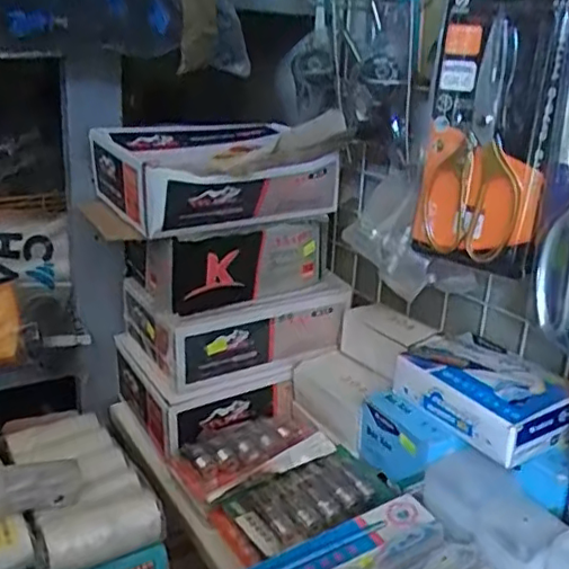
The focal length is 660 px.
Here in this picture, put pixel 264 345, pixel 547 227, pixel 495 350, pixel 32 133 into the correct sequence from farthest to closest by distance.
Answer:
pixel 32 133, pixel 264 345, pixel 495 350, pixel 547 227

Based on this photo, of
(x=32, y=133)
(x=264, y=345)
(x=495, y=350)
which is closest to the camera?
(x=495, y=350)

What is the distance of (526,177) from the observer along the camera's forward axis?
546mm

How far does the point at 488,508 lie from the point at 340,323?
0.275 meters

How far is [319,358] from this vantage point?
752 mm

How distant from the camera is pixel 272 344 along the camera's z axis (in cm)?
72.4

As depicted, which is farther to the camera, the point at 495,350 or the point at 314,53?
the point at 314,53

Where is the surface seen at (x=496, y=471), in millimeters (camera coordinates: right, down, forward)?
(179, 158, 563)

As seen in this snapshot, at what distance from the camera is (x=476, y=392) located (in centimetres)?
57.1

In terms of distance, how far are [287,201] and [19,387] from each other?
1.275 ft

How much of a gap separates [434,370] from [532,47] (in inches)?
11.35

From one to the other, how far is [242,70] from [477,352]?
374mm

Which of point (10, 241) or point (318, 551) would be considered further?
point (10, 241)

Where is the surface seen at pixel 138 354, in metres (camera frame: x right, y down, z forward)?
(-0.167, 0.080, 0.753)

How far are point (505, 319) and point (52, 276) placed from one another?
0.506 m

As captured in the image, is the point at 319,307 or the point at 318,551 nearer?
the point at 318,551

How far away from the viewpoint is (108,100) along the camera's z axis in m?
0.747

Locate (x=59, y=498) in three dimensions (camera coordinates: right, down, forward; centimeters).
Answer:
(-18.4, 17.4, 54.1)

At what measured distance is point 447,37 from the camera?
0.580m

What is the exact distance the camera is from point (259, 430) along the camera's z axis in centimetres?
64.4

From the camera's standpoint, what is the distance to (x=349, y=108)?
701 mm

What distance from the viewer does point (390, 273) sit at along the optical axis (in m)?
0.651

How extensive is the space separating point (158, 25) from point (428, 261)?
0.391 metres
